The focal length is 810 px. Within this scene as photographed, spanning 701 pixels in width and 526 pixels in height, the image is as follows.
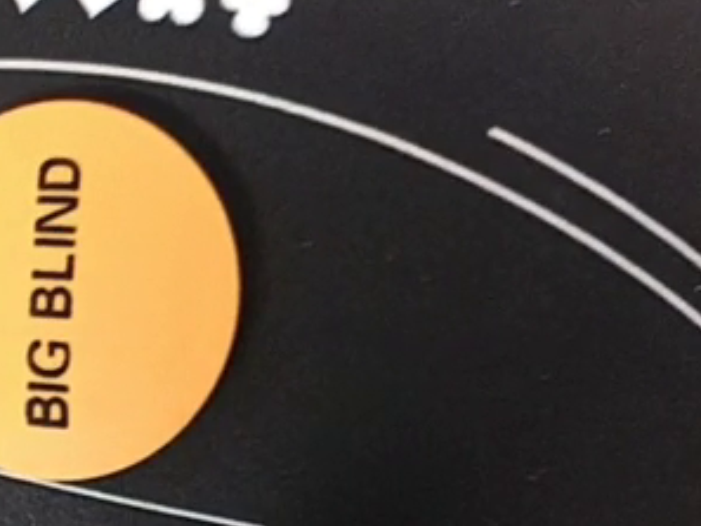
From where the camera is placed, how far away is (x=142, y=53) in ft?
0.341

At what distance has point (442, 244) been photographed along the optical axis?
0.339 ft

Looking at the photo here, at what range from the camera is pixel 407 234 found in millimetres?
103

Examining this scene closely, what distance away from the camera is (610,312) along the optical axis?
103 millimetres

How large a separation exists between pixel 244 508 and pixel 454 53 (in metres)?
0.066

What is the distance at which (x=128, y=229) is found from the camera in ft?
0.332

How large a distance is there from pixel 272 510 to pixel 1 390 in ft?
0.129

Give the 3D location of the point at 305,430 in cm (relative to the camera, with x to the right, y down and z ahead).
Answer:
(-0.6, 2.1, 10.2)

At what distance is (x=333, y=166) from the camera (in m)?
0.104

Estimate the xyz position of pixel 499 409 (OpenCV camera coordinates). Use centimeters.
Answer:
(1.9, 1.9, 10.2)

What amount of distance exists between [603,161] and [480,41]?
23 mm

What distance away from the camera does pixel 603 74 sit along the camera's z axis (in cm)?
10.5

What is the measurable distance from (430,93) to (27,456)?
7.2 cm

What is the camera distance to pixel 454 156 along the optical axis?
104 millimetres

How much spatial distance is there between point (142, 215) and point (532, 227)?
5.0 cm

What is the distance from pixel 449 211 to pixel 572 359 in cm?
2.5

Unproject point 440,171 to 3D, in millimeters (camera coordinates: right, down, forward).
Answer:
(12, -12, 104)

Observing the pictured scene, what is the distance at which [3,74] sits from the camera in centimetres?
10.4
